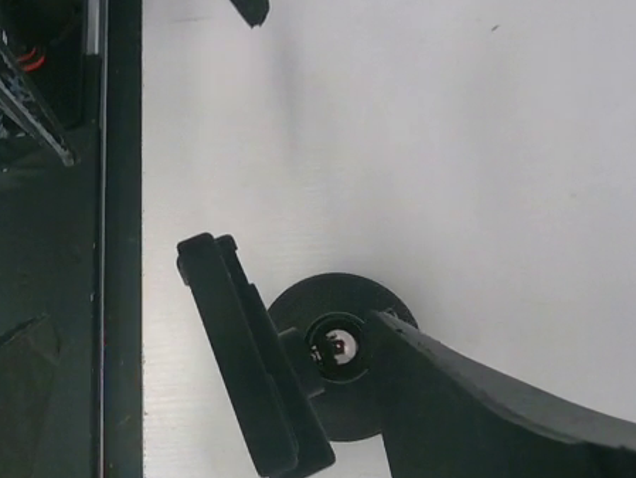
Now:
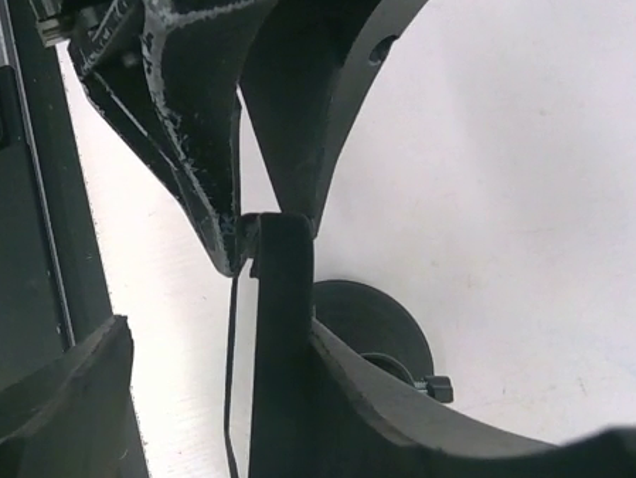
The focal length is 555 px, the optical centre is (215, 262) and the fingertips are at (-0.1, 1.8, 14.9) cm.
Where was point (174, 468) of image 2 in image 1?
[166, 441]
